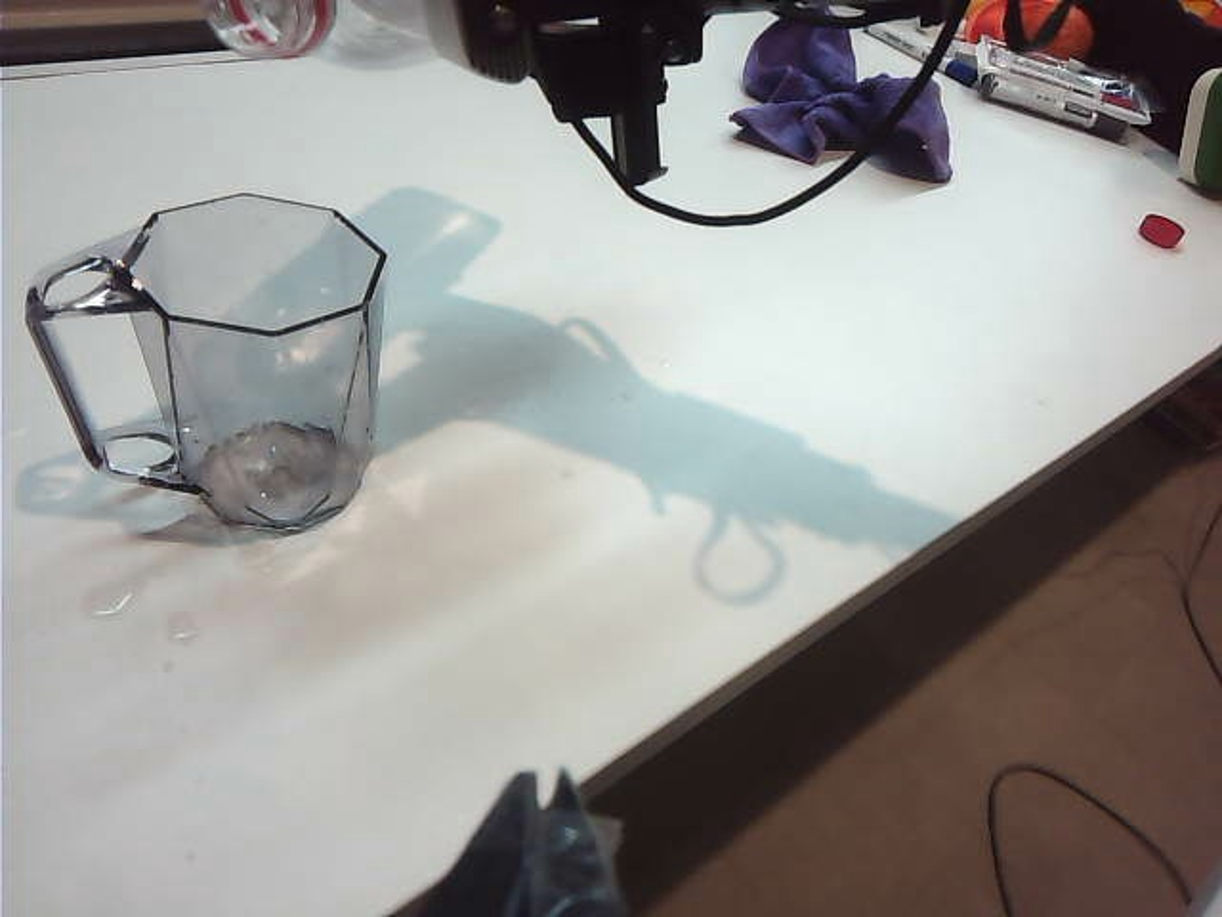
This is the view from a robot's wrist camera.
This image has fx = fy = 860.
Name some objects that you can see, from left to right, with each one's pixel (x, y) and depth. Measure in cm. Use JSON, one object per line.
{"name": "clear glass mug", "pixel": [256, 319], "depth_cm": 33.2}
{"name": "purple cloth", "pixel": [806, 86], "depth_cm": 72.1}
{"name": "red bottle cap", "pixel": [1159, 230], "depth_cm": 69.9}

